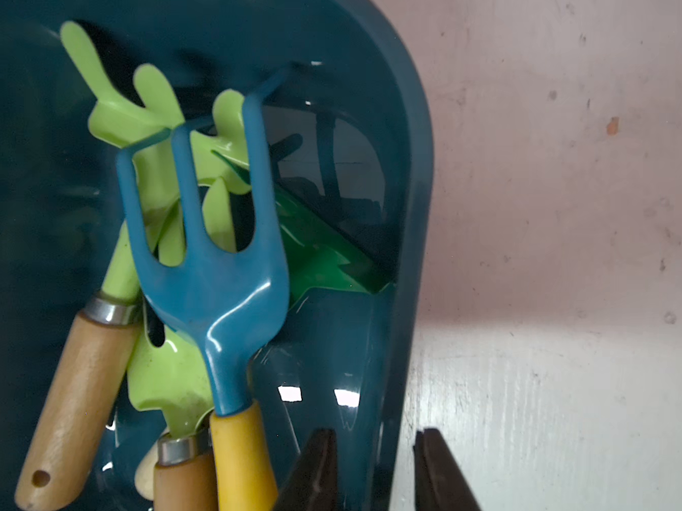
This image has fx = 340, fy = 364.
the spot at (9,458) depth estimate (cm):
16.3
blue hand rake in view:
Yes.
